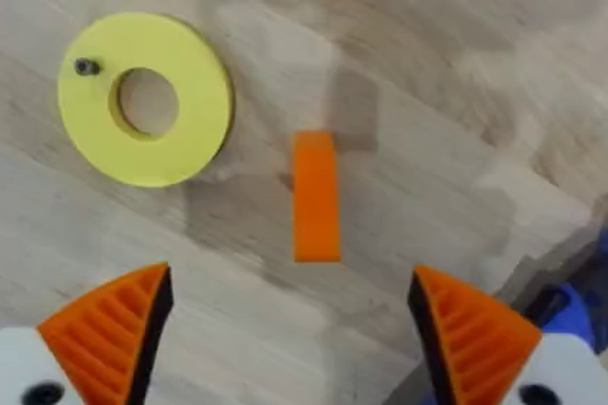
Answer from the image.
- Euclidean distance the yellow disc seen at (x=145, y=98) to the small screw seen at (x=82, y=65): 38 millimetres
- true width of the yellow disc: 87 millimetres
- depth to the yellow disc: 284 millimetres
